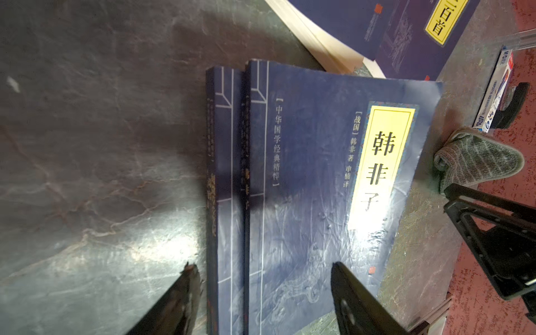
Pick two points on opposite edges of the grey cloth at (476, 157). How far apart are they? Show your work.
Actual size ≈ 9.4 cm
Edges: (469, 126), (483, 181)
Size in the image = √((483 − 469)² + (181 − 126)²) = 57 px
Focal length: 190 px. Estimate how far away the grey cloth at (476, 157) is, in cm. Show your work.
Depth = focal length × actual size / size in the image = 190 × 9.4 / 57 = 31.3 cm
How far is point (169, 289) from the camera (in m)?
0.08
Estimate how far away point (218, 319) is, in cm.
12.0
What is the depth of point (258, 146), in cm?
9.5
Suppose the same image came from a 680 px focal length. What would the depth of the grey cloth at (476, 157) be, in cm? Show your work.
Depth = focal length × actual size / size in the image = 680 × 9.4 / 57 = 112.1 cm
